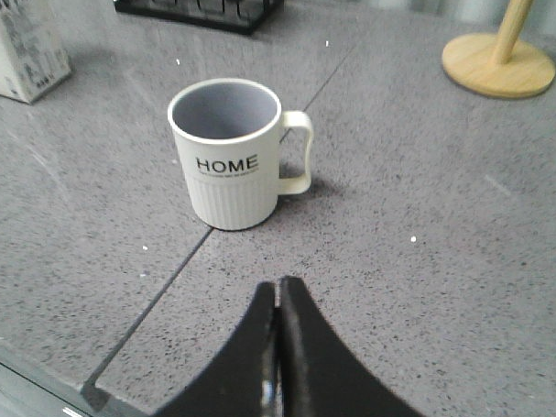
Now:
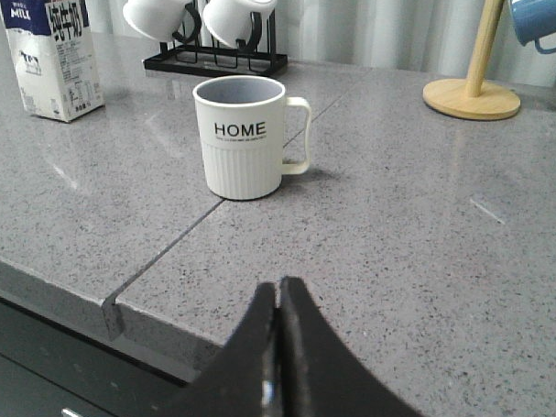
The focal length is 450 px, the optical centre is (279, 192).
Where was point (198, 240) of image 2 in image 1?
[184, 293]
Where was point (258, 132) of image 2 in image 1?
[249, 166]
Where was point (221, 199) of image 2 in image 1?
[209, 228]
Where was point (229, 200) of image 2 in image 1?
[218, 230]
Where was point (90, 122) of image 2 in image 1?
[55, 102]
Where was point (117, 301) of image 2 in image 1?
[97, 385]
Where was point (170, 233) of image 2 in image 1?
[153, 282]
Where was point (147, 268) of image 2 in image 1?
[128, 336]
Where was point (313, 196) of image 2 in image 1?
[314, 223]
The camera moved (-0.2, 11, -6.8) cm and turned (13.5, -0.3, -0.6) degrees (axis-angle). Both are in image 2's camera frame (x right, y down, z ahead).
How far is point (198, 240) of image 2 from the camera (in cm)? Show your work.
In image 1: (184, 293)
Lens distortion: small
Corrected for the turn = (184, 293) rotated by (-13.5, 0.3, 0.6) degrees = (177, 412)
Shift in y = 412 - 240 = 172 px
Pixels from centre = 412 - 192 = 220 px
Depth = (focal length · move down - pixels from centre · move ahead) / shift = (450 · 11 - 220 · (-6.8)) / 172 = (4950 - (-1496)) / 172 = 6446 / 172 = 37.5 cm
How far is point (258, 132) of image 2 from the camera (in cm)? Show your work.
In image 1: (249, 166)
Lens distortion: small
Corrected for the turn = (249, 166) rotated by (-13.5, 0.3, 0.6) degrees = (251, 273)
Shift in y = 273 - 132 = 141 px
Pixels from centre = 273 - 192 = 81 px
Depth = (focal length · move down - pixels from centre · move ahead) / shift = (450 · 11 - 81 · (-6.8)) / 141 = (4950 - (-550.8)) / 141 = 5500.8 / 141 = 39.0 cm
